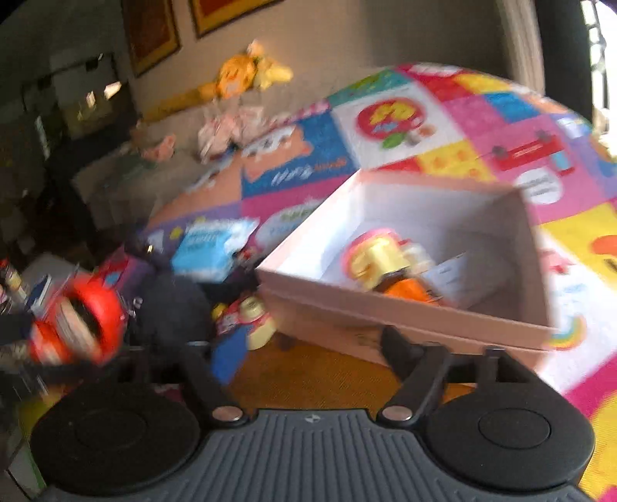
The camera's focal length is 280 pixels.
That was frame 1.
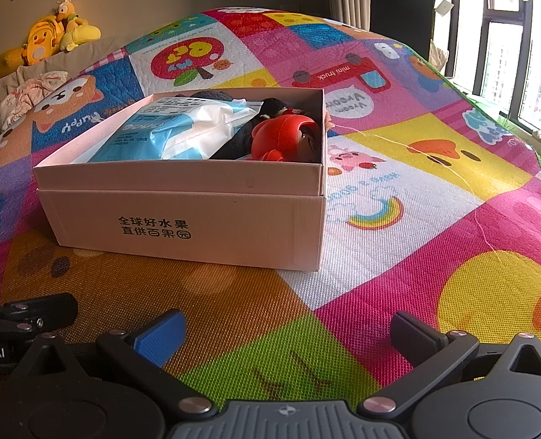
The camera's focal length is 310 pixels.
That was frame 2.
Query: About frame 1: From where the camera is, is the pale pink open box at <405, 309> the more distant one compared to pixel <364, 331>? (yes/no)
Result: no
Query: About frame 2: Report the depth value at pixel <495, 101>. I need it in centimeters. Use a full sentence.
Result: The depth of pixel <495, 101> is 232.0 centimetres.
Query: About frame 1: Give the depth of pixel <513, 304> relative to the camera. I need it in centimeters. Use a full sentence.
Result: Pixel <513, 304> has a depth from the camera of 19.3 centimetres.
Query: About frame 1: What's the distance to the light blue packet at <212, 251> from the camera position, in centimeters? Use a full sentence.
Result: Seen from the camera, the light blue packet at <212, 251> lies at a depth of 30.3 centimetres.
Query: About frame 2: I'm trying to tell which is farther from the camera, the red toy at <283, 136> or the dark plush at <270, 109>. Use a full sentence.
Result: Out of the red toy at <283, 136> and the dark plush at <270, 109>, the one further from the camera is the dark plush.
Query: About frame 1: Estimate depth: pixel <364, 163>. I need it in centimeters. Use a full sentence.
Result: Relative to the camera, pixel <364, 163> sits at a depth of 44.6 centimetres.
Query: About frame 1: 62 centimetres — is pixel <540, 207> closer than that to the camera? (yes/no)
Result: yes
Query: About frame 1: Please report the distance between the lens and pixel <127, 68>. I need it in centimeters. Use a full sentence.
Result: The estimated depth of pixel <127, 68> from the camera is 178.1 centimetres.
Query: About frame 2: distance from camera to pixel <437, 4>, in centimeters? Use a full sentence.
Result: The distance from the camera to pixel <437, 4> comes out to 112.7 centimetres.
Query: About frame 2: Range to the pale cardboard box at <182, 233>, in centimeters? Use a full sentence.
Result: The depth of the pale cardboard box at <182, 233> is 17.9 centimetres.
